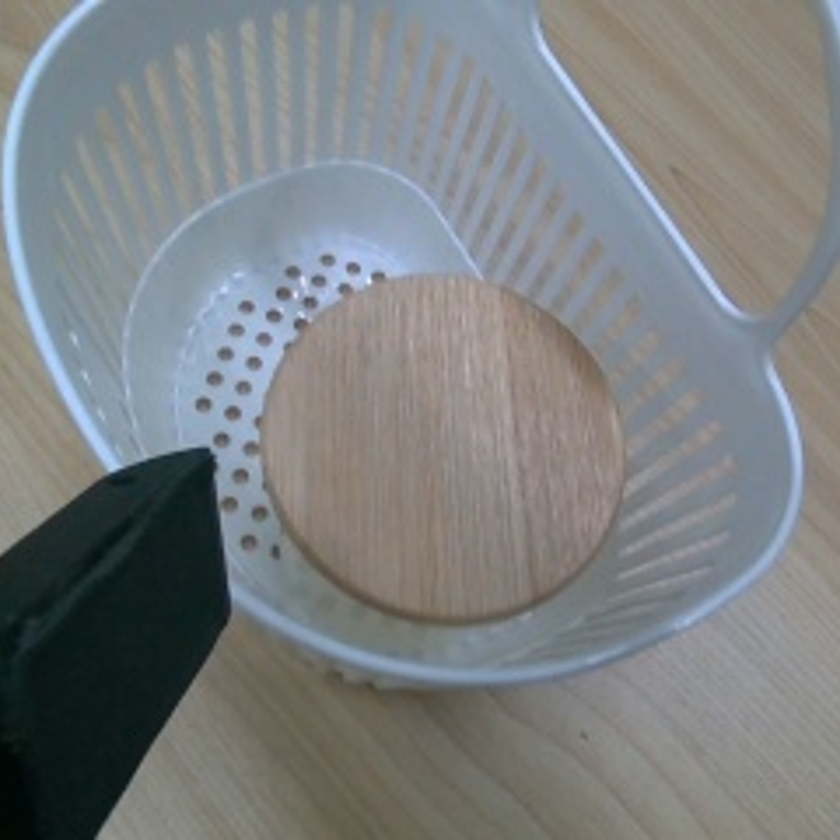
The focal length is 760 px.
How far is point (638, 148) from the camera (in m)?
0.297
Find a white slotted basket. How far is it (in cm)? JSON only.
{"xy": [274, 152], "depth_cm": 21.1}
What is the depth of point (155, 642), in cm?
7.3
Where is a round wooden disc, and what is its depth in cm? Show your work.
Position in the image: (446, 456)
Edge pixels: (264, 449), (621, 449)
Span in the image = 621 - 264 = 357 px
Actual span ≈ 6.5 cm
Depth = focal length * actual span / span in the image = 760 * 6.5 / 357 = 13.8 cm
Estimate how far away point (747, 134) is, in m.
0.315
